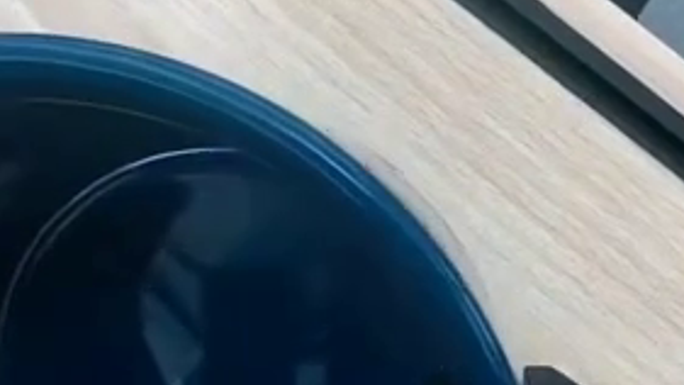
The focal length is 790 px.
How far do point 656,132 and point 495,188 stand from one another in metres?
0.06

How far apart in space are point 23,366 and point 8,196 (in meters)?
0.03

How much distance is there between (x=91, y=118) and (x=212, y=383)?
2.17 inches

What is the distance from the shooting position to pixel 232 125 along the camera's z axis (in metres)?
0.08

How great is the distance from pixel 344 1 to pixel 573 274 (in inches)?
3.54

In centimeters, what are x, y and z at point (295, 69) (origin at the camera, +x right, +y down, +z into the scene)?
(-1.1, -3.0, 20.2)

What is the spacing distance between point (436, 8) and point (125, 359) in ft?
0.38

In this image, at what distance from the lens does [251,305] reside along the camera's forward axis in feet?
0.47

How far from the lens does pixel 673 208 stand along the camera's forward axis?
197 millimetres

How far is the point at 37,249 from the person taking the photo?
0.473 ft

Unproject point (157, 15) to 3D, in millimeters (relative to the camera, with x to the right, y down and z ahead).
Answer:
(-45, -43, 204)

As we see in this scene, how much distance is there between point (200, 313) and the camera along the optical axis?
5.75 inches

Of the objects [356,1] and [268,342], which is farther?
[356,1]

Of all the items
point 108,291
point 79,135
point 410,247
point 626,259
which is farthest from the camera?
point 626,259

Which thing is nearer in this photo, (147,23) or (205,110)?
(205,110)

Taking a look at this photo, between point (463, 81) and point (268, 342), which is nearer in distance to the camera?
point (268, 342)

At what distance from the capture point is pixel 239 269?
143 millimetres

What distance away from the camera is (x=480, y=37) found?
0.673 ft

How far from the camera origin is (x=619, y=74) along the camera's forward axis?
233mm

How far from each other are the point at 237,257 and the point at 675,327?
115mm

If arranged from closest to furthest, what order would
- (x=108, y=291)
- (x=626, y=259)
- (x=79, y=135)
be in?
1. (x=79, y=135)
2. (x=108, y=291)
3. (x=626, y=259)

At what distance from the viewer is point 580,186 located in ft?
0.65

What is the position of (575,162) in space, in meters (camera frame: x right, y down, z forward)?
(0.060, -0.008, 0.199)
